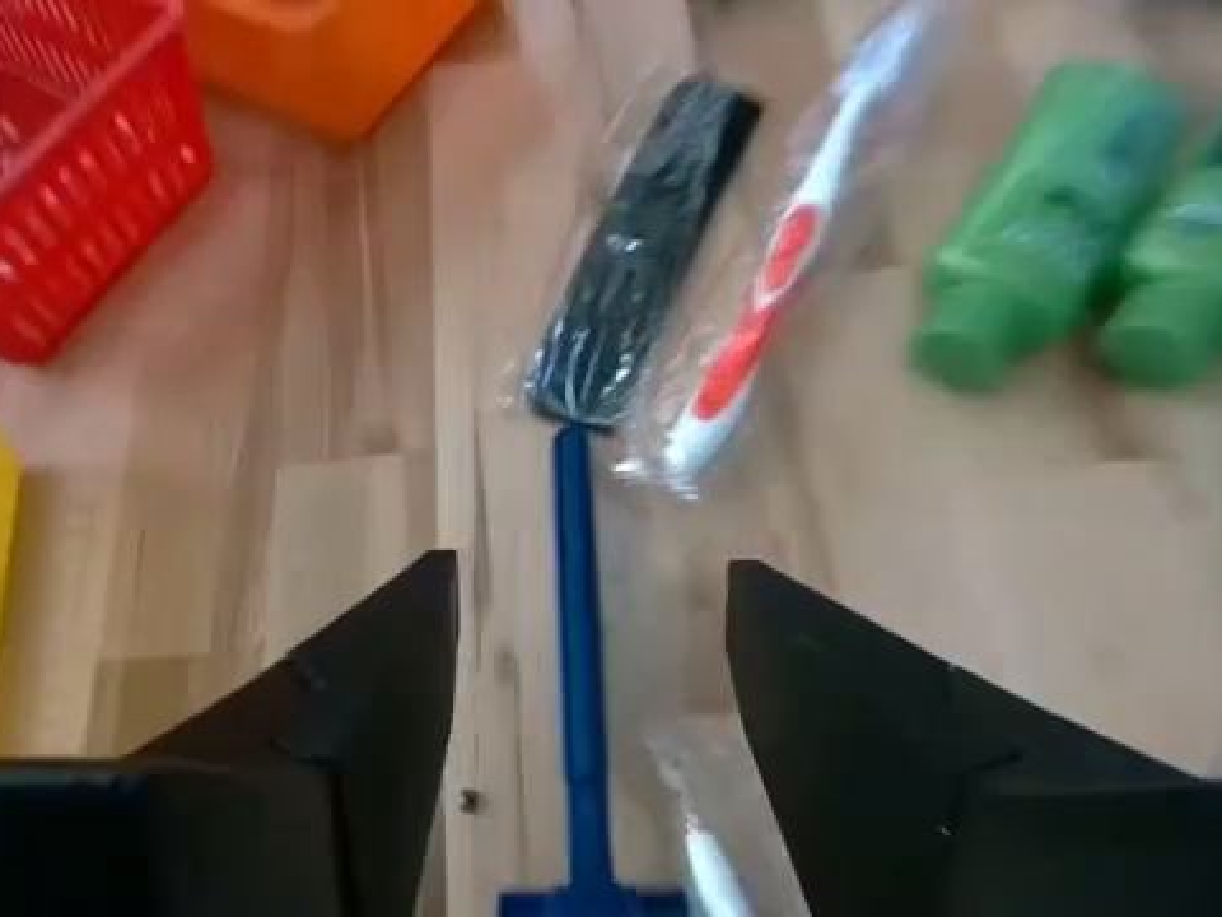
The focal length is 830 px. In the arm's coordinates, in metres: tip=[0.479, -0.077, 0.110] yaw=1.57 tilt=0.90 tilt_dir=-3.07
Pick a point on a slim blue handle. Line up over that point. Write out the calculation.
Slim blue handle: pixel (574, 487)
Spot straight below the gripper: (604, 776)
Error right in the image ≈ -0.004 m
Error up in the image ≈ 0.078 m
Image right, in the arm's axes = (cos(yaw), sin(yaw)) = (cos(1.57), sin(1.57)) = (0.001, 1.000)
Image up, in the arm's axes = (-sin(yaw), cos(yaw)) = (-1.000, 0.001)
Move = error right * image right + error up * image up = -0.004 * (0.001, 1.000) + 0.078 * (-1.000, 0.001) = (-0.078, -0.004) m
Target = tip + move = (0.479, -0.077) + (-0.078, -0.004) = (0.401, -0.081) m
Length of the move = sqrt((-0.078)^2 + (-0.004)^2) = 0.078 m
Already lined up (within 0.02 m)? 0.078 >= 0.02, so no
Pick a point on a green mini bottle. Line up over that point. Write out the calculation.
Green mini bottle: pixel (1019, 266)
Spot straight below the gripper: (604, 776)
Error right in the image ≈ 0.126 m
Error up in the image ≈ 0.130 m
Image right, in the arm's axes = (cos(yaw), sin(yaw)) = (cos(1.57), sin(1.57)) = (0.001, 1.000)
Image up, in the arm's axes = (-sin(yaw), cos(yaw)) = (-1.000, 0.001)
Move = error right * image right + error up * image up = 0.126 * (0.001, 1.000) + 0.130 * (-1.000, 0.001) = (-0.130, 0.126) m
Target = tip + move = (0.479, -0.077) + (-0.130, 0.126) = (0.349, 0.049) m
Length of the move = sqrt((-0.130)^2 + 0.126^2) = 0.181 m
Already lined up (within 0.02 m)? 0.181 >= 0.02, so no
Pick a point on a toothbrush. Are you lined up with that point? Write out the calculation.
Toothbrush: pixel (709, 419)
Spot straight below the gripper: (604, 776)
Error right in the image ≈ 0.038 m
Error up in the image ≈ 0.103 m
Image right, in the arm's axes = (cos(yaw), sin(yaw)) = (cos(1.57), sin(1.57)) = (0.001, 1.000)
Image up, in the arm's axes = (-sin(yaw), cos(yaw)) = (-1.000, 0.001)
Move = error right * image right + error up * image up = 0.038 * (0.001, 1.000) + 0.103 * (-1.000, 0.001) = (-0.103, 0.038) m
Target = tip + move = (0.479, -0.077) + (-0.103, 0.038) = (0.376, -0.039) m
Length of the move = sqrt((-0.103)^2 + 0.038^2) = 0.110 m
Lined up (within 0.02 m)? 0.110 >= 0.02, so no
